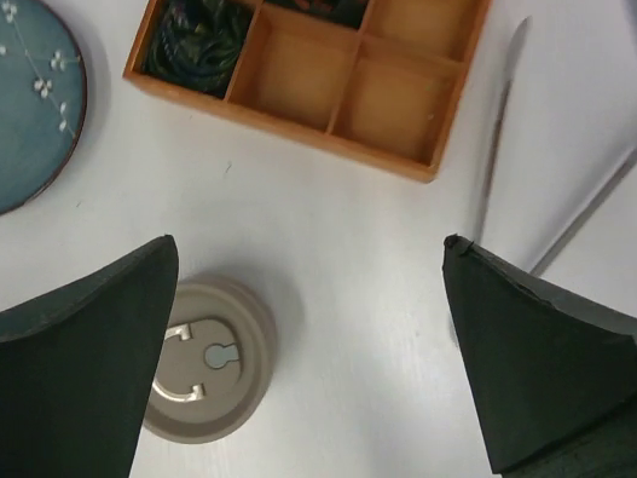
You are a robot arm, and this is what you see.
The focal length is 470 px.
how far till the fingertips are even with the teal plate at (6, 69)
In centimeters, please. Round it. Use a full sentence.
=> To be level with the teal plate at (6, 69), the gripper must still advance 27 cm.
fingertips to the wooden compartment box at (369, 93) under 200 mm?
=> No
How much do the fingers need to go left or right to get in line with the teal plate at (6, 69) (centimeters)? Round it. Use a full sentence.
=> The lateral offset of the teal plate at (6, 69) from the gripper fingertips is 28 cm left.
